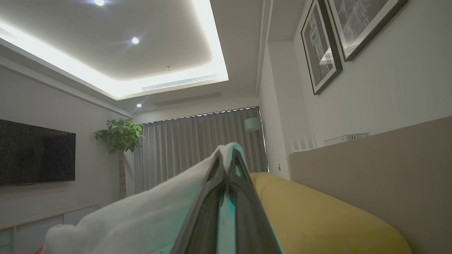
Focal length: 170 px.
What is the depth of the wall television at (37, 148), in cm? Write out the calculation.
Real span ≈ 71.5 cm
Opposite edges: (37, 126), (37, 183)
Span in pixels = 183 − 126 = 57 px
Depth = focal length × real span ÷ span in pixels = 170 × 71.5 ÷ 57 = 213.2 cm
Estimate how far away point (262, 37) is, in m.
2.103
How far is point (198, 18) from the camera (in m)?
1.975
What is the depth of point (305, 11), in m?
1.477
